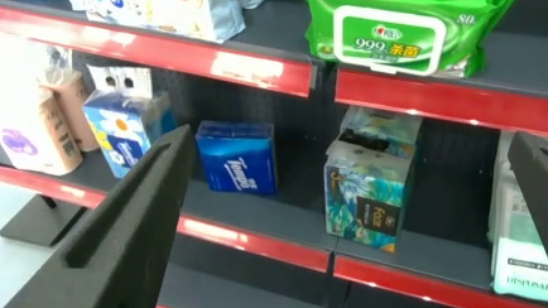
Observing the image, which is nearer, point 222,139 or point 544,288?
point 544,288

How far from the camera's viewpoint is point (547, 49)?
0.478 metres

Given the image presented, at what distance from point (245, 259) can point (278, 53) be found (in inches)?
31.07

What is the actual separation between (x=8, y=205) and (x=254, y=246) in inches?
54.30

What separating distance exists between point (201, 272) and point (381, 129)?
0.695 m

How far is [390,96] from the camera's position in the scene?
47.4 cm

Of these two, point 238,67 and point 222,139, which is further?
point 222,139

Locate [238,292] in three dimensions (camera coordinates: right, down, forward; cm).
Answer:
(-8.9, 35.9, 110.0)

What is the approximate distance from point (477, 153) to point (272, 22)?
535 mm

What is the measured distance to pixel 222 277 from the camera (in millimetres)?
1139

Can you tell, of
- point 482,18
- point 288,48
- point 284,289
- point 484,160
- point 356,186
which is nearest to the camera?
point 482,18

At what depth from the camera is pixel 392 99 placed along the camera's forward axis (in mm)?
474

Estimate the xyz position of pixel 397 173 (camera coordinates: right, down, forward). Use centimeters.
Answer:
(19.0, 3.0, 62.4)

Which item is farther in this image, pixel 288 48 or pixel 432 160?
pixel 432 160

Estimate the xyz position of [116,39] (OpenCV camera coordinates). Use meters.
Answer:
(-0.210, -0.155, 0.600)

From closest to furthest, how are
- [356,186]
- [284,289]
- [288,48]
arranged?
1. [288,48]
2. [356,186]
3. [284,289]

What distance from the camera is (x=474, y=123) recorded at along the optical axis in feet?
1.453

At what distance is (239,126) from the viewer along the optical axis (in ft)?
2.681

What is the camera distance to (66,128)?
96.9 centimetres

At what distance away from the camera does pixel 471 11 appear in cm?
38.1

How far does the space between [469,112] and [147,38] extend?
41.7 cm

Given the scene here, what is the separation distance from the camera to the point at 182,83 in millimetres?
1028

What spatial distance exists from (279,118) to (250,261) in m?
0.431
